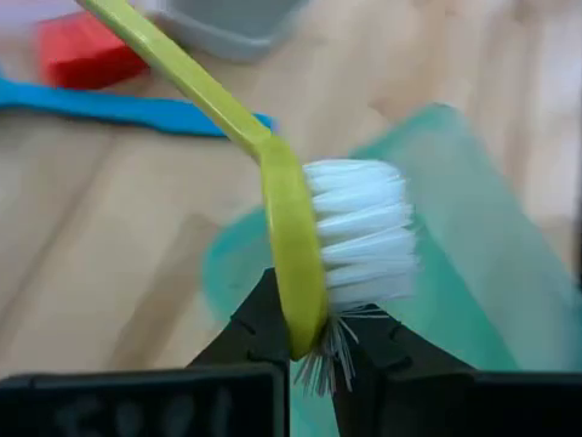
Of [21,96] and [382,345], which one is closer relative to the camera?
[382,345]

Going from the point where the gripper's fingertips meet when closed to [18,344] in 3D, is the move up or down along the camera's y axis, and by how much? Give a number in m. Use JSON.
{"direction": "down", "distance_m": 0.040}

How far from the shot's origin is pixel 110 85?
230mm

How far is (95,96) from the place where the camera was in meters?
0.216

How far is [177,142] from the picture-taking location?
23.7 centimetres

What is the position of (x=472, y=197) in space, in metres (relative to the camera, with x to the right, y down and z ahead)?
(0.145, -0.017, 0.321)

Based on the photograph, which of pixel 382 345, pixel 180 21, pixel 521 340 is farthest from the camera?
pixel 521 340

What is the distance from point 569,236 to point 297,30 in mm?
293

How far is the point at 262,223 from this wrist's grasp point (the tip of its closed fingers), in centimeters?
13.7

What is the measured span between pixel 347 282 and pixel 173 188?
17.0cm

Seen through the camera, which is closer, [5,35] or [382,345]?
[382,345]

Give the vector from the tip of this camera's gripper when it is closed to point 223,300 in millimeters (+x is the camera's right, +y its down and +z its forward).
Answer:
(-44, 27, 114)

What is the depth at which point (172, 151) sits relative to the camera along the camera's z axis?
234 millimetres

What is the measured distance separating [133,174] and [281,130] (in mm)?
102

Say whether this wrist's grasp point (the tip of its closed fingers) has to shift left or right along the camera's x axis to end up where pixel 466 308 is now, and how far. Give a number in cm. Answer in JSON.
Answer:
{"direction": "right", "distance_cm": 12.2}

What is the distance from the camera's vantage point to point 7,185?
0.196m

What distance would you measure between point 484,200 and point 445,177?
0.041m

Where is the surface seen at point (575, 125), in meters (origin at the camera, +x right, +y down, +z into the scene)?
(0.282, -0.092, 0.401)

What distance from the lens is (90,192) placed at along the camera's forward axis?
211 millimetres

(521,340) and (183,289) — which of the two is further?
(521,340)

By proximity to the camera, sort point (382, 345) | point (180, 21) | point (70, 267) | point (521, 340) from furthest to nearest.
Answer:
point (521, 340), point (180, 21), point (70, 267), point (382, 345)

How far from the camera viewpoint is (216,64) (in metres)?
0.262

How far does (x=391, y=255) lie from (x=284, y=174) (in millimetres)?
28

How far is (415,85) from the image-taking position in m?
0.328

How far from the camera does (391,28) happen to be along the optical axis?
335 millimetres

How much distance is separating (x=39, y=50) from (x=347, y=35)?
21.8 centimetres

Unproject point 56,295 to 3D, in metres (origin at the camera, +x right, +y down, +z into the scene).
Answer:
(-0.119, 0.039, 0.192)
